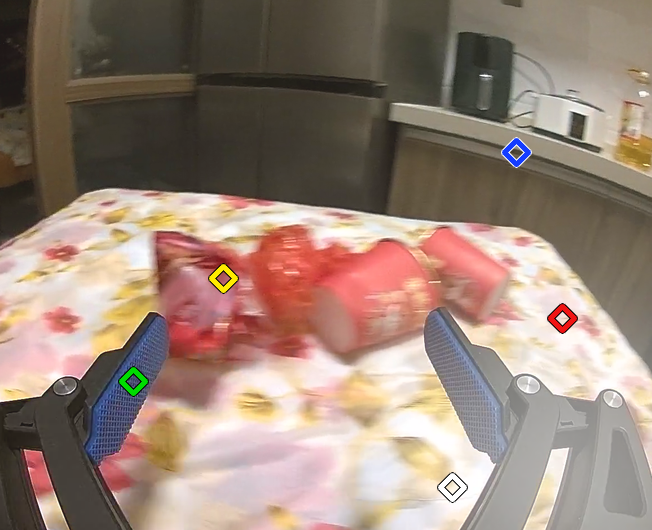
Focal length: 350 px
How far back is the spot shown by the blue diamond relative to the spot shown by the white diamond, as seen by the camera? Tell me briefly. About 22.7 inches further away.
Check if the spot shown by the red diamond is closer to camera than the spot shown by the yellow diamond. No
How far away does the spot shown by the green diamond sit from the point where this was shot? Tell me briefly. About 3.1 inches.
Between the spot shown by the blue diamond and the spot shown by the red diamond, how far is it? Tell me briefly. Estimated: 22.5 inches.
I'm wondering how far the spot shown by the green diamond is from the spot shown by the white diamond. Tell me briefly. I get 6.8 inches.
